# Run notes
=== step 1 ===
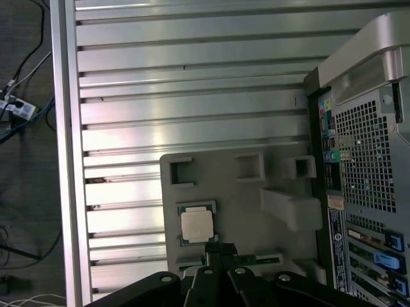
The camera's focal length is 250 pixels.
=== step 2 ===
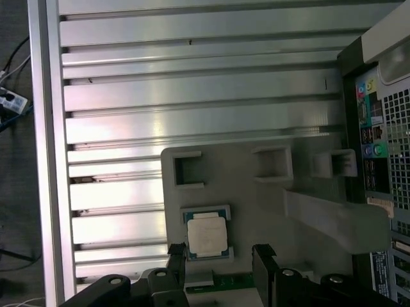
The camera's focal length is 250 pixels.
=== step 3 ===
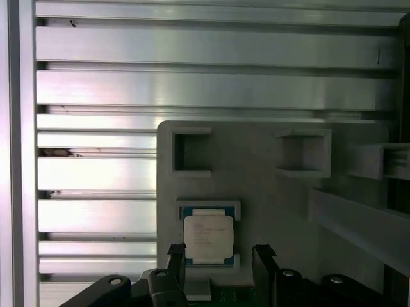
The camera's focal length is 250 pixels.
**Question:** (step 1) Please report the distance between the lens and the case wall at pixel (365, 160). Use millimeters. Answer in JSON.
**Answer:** {"value_mm": 274}

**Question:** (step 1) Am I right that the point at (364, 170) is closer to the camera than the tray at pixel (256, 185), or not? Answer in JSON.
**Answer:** {"value": true}

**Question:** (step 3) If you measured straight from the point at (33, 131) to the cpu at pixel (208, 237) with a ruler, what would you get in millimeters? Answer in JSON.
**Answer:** {"value_mm": 186}

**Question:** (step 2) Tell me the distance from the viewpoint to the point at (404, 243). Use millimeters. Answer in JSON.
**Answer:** {"value_mm": 249}

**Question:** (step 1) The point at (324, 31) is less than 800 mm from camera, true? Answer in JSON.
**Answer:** {"value": true}

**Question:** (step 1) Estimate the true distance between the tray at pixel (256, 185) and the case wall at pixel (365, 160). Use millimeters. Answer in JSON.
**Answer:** {"value_mm": 142}

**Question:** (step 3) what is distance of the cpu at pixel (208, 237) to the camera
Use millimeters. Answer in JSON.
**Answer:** {"value_mm": 218}

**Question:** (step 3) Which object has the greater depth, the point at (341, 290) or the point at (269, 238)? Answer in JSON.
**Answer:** {"value": "point at (269, 238)"}

